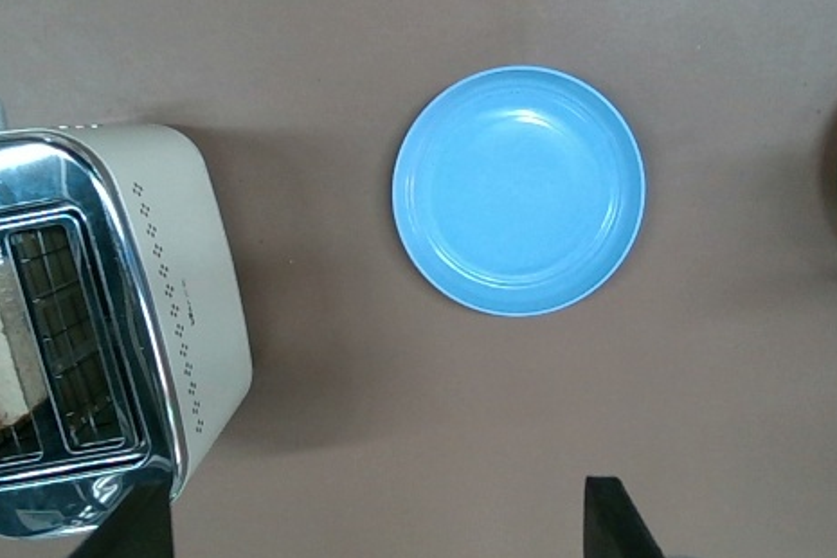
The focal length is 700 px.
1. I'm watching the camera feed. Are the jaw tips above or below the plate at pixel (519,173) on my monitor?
Below
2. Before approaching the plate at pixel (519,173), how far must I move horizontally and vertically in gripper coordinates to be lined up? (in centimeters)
Right 8 cm / up 7 cm
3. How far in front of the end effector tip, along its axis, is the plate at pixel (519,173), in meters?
Roughly 0.41 m
